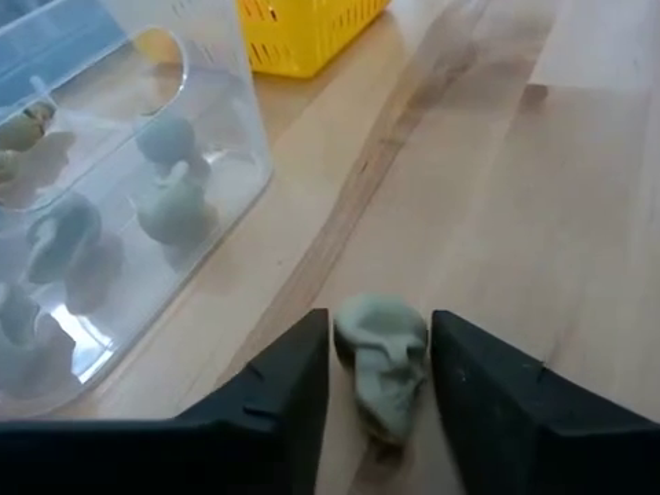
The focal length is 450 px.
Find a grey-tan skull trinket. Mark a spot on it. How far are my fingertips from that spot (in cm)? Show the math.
Where the fingertips would meet: at (382, 329), depth ≈ 11.0 cm
Grey-tan skull trinket: at (381, 365), depth ≈ 9.8 cm
Forward = object depth - fingertip depth = 9.8 - 11.0 = -1.2 cm
Right of the fingertips ≈ -0.1 cm
Down from the fingertips ≈ 0.6 cm
Total distance = sqrt(forward^2 + right^2 + down^2) = sqrt((-1.2)^2 + (-0.1)^2 + 0.6^2) = 1.3 cm
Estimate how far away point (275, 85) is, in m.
0.221
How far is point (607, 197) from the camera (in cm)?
13.3
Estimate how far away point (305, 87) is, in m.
0.215
